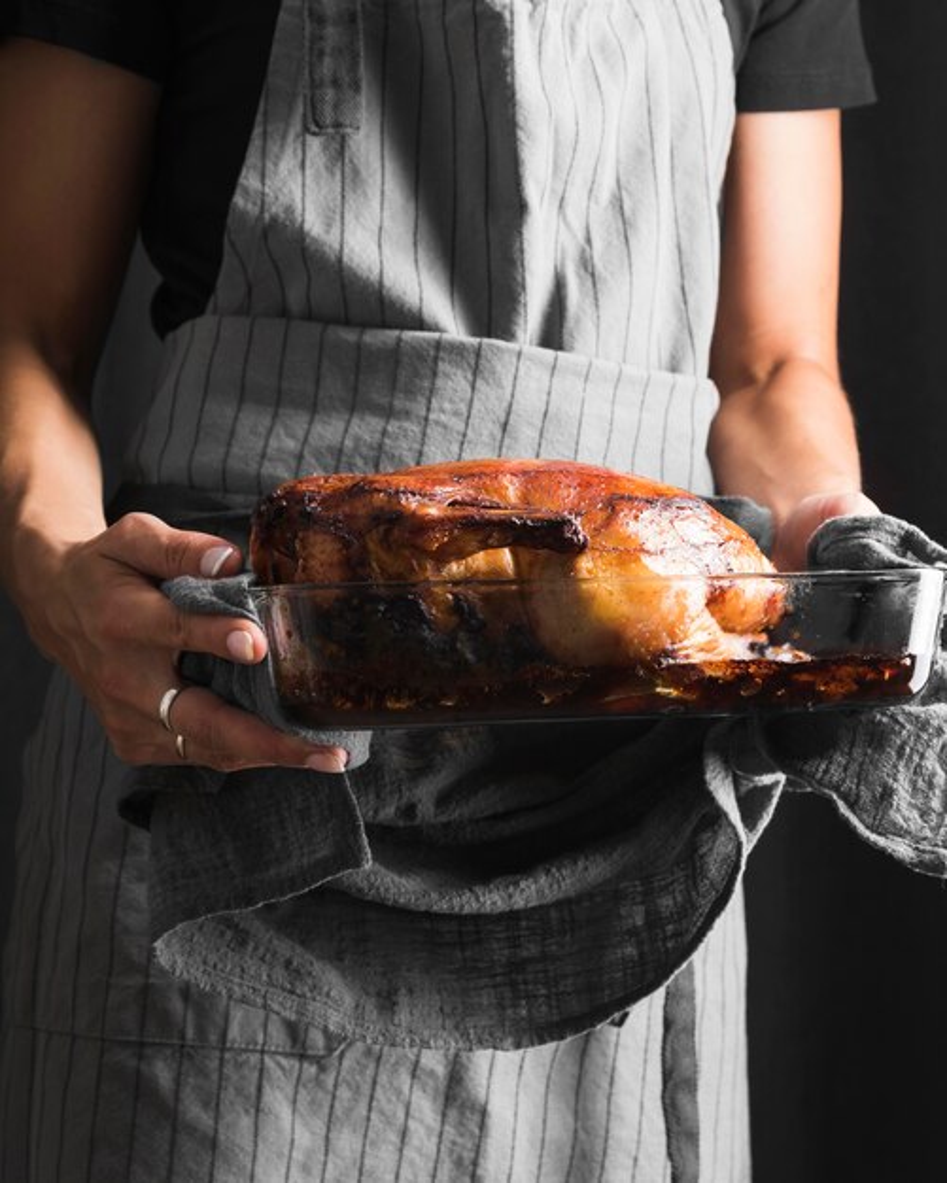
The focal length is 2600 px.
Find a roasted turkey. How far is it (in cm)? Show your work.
Position in the image: (543, 547)
Endpoints: (259, 505), (781, 596)
Size in pixels = √((781 - 259)² + (596 - 505)²) = 530 px
True size ≈ 23.5 cm
Distance = focal length × true size / size in pixels = 2600 × 23.5 / 530 = 115.3 cm
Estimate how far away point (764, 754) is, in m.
1.340
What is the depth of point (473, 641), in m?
1.113
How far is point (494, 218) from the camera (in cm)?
163.2
